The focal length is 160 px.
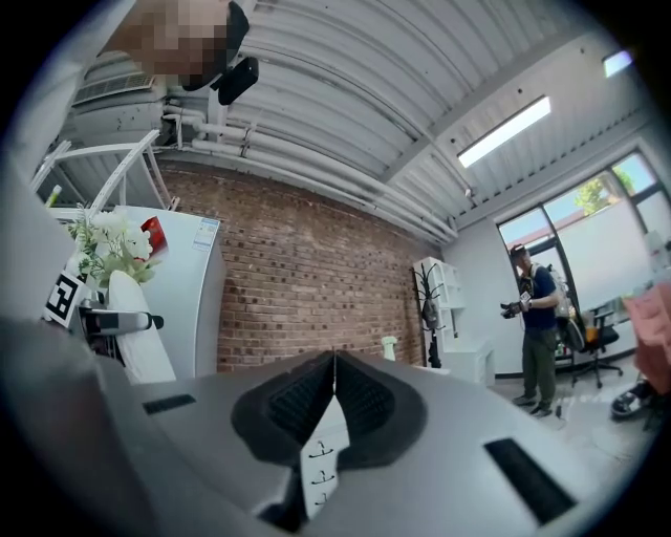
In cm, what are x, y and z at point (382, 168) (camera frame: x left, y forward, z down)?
(-57.8, 175.3, -126.8)

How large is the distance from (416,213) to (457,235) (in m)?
1.151

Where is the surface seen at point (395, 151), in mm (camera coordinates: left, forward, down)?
(-692, 1524, -1366)

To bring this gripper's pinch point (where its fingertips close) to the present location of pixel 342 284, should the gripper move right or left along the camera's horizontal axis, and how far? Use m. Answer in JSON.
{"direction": "right", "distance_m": 0.061}

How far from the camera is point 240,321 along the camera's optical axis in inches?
37.18

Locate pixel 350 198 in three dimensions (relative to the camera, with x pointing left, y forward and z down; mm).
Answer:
(-164, 1712, -801)

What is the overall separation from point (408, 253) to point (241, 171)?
7.618 feet

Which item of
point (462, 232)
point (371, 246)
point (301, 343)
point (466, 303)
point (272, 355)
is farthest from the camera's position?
point (462, 232)

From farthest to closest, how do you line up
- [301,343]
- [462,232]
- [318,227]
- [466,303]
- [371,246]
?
[462,232] → [466,303] → [371,246] → [318,227] → [301,343]

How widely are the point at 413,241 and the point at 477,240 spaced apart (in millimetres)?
1257

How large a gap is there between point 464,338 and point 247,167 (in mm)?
3789

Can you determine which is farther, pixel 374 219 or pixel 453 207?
pixel 453 207

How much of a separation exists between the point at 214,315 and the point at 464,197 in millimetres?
3469

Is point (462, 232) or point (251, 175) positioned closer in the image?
point (251, 175)

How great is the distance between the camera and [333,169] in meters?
1.338

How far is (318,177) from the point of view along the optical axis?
141.4cm

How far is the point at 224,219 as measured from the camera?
1084mm

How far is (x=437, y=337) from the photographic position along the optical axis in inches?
59.56

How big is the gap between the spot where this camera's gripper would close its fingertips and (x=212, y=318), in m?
0.795

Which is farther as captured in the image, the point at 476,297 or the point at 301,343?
the point at 476,297

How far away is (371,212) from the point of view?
2.041m

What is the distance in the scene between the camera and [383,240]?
1.973m

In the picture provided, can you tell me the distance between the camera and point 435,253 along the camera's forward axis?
8.962ft

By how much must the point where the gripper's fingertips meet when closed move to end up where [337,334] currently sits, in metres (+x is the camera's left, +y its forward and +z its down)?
(-0.012, 1.159, 0.498)

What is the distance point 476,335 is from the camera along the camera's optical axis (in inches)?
75.50

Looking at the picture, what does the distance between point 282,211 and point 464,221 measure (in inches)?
123.89

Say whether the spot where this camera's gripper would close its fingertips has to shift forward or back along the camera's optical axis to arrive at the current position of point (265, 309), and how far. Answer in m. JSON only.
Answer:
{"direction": "forward", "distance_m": 0.948}
